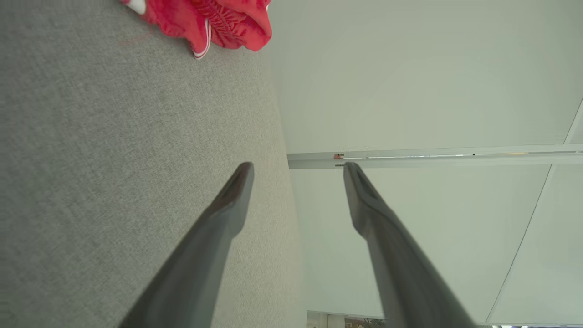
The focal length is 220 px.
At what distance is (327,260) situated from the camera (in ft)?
3.72

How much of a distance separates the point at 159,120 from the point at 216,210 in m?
0.12

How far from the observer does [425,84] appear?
0.68 metres

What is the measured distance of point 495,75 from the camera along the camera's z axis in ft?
2.03

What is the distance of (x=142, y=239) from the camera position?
155 mm

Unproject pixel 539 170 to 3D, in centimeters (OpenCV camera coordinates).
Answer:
(82.2, 4.3, 69.9)

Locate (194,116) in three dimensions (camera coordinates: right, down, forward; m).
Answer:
(-0.087, -0.037, 0.200)

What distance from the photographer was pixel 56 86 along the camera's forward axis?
0.11 meters

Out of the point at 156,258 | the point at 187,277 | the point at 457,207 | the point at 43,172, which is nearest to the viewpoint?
the point at 187,277

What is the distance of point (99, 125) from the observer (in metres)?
0.13

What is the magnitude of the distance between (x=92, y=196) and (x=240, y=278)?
0.21 meters

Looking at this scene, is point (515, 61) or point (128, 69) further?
point (515, 61)

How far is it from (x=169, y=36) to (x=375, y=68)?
2.167ft

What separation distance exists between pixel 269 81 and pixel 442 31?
0.55 meters

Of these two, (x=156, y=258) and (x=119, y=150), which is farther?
(x=156, y=258)

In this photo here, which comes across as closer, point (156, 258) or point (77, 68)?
point (77, 68)

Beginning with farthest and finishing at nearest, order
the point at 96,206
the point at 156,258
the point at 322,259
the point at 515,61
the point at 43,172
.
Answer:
the point at 322,259 → the point at 515,61 → the point at 156,258 → the point at 96,206 → the point at 43,172

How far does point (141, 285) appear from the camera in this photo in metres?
0.16

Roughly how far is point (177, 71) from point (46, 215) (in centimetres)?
12.8

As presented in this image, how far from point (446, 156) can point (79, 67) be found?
35.46 inches

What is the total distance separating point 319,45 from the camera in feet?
2.24

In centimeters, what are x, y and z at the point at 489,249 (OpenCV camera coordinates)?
(79.1, 37.0, 85.4)

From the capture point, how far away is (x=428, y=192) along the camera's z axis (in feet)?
2.69
